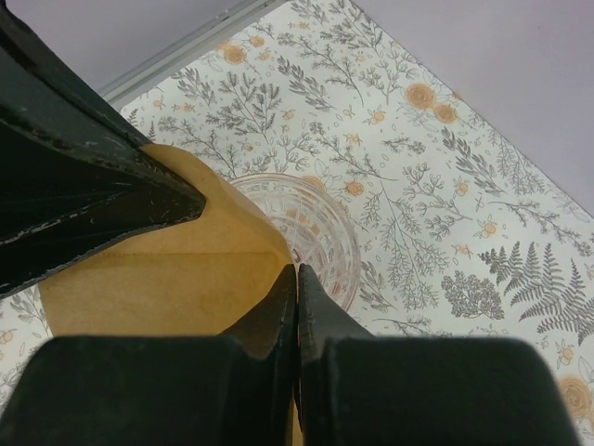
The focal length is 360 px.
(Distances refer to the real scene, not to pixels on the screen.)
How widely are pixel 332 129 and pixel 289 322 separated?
407 mm

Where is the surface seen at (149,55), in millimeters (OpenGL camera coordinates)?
(-220, 251, -527)

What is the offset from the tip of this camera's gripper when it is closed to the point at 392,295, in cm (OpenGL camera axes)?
(10.4, -5.6, -25.6)

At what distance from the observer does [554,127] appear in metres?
0.403

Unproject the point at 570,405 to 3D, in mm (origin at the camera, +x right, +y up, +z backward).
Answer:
(281, -186, -375)

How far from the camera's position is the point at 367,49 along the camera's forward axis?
502 mm

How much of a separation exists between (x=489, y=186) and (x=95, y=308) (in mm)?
444

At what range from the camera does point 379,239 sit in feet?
1.389

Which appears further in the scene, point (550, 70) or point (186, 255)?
point (550, 70)

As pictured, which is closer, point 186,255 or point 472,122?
point 186,255

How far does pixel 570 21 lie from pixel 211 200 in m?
0.377

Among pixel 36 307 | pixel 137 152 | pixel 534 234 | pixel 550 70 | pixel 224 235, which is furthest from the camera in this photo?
pixel 534 234

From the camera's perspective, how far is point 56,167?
0.299 feet

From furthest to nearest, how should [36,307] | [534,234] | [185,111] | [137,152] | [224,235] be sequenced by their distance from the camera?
[185,111], [534,234], [36,307], [224,235], [137,152]

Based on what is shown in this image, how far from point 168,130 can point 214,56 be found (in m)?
0.127

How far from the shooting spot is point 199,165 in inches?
5.11

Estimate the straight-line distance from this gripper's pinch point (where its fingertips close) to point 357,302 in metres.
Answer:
0.269

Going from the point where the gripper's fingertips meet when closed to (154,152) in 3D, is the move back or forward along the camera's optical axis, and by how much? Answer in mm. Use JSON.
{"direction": "back", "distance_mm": 32}

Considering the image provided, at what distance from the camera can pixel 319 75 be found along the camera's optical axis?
48.8 cm

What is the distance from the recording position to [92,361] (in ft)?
0.105

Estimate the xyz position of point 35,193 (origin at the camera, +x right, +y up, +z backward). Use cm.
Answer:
(-7.1, 0.9, -9.6)

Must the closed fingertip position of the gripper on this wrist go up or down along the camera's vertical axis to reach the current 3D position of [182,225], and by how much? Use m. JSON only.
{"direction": "up", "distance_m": 0.020}

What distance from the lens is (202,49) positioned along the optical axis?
501mm

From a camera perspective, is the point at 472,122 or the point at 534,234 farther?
the point at 472,122

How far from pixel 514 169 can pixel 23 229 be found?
1.644 ft

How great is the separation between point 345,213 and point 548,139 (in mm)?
251

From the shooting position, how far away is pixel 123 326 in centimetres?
14.7
